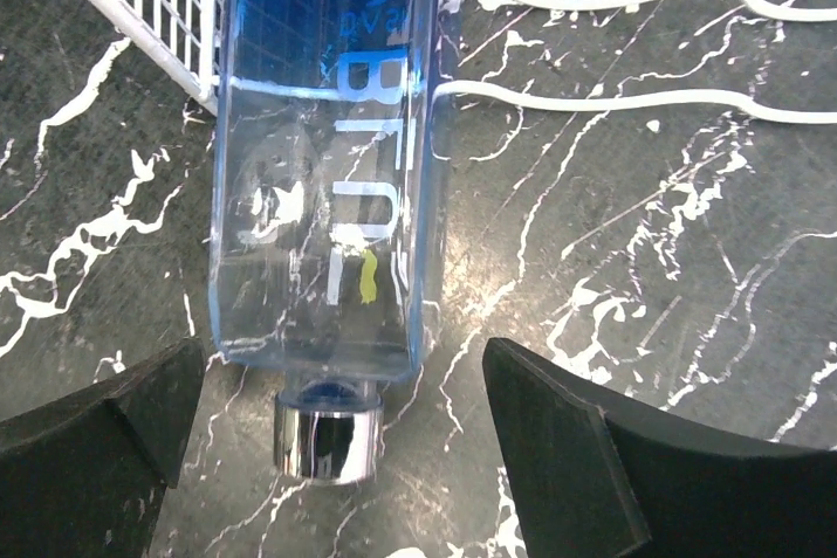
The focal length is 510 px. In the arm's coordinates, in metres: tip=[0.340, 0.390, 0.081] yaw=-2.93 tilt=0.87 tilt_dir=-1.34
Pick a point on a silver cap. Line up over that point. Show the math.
Silver cap: at (326, 441)
Going straight down, the gripper lands at: (343, 347)
Error right in the picture ≈ -0.005 m
Error up in the picture ≈ -0.028 m
Picture right, in the arm's axes = (cos(yaw), sin(yaw)) = (cos(-2.93), sin(-2.93)) = (-0.978, -0.210)
Picture up, in the arm's axes = (-sin(yaw), cos(yaw)) = (0.210, -0.978)
Move = error right · picture right + error up · picture up = -0.005 · (-0.978, -0.210) + (-0.028) · (0.210, -0.978) = (-0.001, 0.028) m
Goal = tip + move = (0.340, 0.390) + (-0.001, 0.028) = (0.339, 0.418) m
Length of the move = √((-0.001)² + 0.028²) = 0.028 m
Lined up before moving (within 0.02 m)? 0.028 ≥ 0.02, so no
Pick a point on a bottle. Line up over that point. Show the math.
Bottle: at (336, 61)
Going straight down, the gripper lands at: (343, 347)
Error right in the picture ≈ -0.003 m
Error up in the picture ≈ 0.101 m
Picture right, in the arm's axes = (cos(yaw), sin(yaw)) = (cos(-2.93), sin(-2.93)) = (-0.978, -0.210)
Picture up, in the arm's axes = (-sin(yaw), cos(yaw)) = (0.210, -0.978)
Move = error right · picture right + error up · picture up = -0.003 · (-0.978, -0.210) + 0.101 · (0.210, -0.978) = (0.024, -0.098) m
Goal = tip + move = (0.340, 0.390) + (0.024, -0.098) = (0.364, 0.292) m
Length of the move = √(0.024² + (-0.098)²) = 0.101 m
Lined up before moving (within 0.02 m)? 0.101 ≥ 0.02, so no
